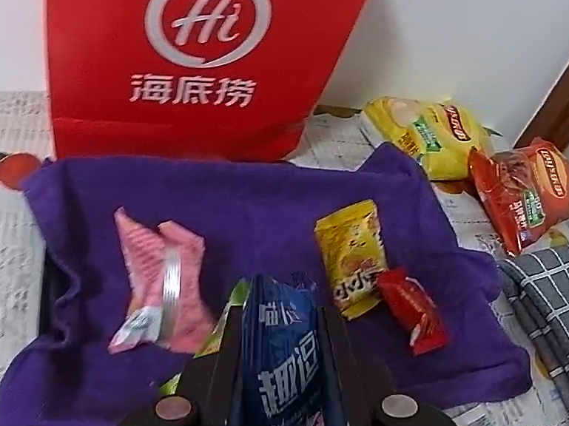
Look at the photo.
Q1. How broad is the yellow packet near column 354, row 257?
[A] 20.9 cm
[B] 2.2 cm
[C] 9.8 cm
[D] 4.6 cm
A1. [D] 4.6 cm

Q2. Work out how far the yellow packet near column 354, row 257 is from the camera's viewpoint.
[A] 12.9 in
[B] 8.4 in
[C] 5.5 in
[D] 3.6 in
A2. [A] 12.9 in

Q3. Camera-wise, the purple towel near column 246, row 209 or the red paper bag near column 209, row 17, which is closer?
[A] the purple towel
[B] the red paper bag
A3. [B] the red paper bag

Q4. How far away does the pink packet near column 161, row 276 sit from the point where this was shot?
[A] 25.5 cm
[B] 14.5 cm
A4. [A] 25.5 cm

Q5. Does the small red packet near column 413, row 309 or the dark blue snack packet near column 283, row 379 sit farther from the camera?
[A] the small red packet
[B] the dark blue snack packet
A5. [A] the small red packet

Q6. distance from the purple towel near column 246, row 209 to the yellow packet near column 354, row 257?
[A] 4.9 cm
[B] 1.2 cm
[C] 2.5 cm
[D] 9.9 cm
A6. [D] 9.9 cm

